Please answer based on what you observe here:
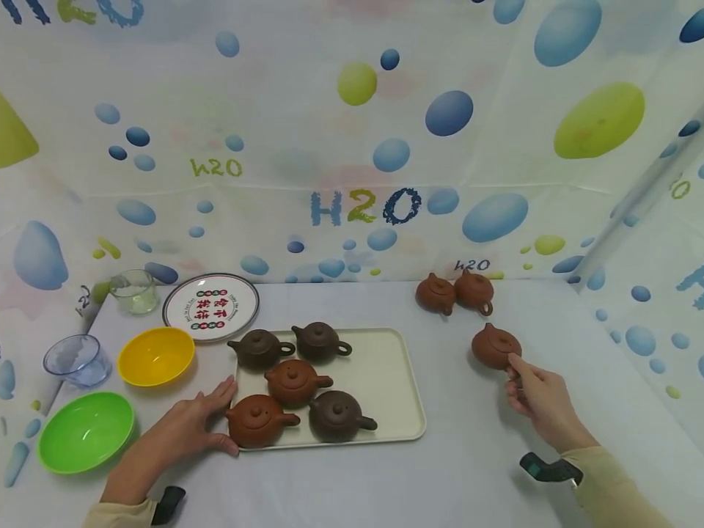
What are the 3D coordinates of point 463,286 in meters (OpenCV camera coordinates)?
(0.226, 0.051, 0.730)

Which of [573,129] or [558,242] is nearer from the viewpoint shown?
[573,129]

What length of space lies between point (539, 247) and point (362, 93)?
509mm

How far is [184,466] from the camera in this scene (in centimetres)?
46.5

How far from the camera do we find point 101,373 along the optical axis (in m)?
0.533

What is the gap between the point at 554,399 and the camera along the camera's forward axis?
518 millimetres

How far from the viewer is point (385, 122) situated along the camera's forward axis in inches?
20.15

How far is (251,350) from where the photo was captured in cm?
56.2

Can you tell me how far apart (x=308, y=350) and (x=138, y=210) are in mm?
383

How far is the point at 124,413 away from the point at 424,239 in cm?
59.1

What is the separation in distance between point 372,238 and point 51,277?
552 mm

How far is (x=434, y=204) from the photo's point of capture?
25.37 inches

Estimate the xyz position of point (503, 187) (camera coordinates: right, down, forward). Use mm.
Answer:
(266, -150, 635)

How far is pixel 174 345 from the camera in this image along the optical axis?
55.5cm

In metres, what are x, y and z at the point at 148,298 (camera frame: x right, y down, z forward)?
(-0.378, 0.070, 0.632)

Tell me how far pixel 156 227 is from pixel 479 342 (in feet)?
2.002

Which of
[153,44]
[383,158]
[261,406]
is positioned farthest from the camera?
[383,158]

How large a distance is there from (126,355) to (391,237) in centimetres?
50.9

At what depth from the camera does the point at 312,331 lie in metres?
0.584

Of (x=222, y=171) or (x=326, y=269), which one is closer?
(x=222, y=171)

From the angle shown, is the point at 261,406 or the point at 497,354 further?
the point at 497,354

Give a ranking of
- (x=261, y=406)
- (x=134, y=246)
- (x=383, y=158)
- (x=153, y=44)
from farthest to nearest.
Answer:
1. (x=134, y=246)
2. (x=383, y=158)
3. (x=261, y=406)
4. (x=153, y=44)

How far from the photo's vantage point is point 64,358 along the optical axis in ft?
1.772
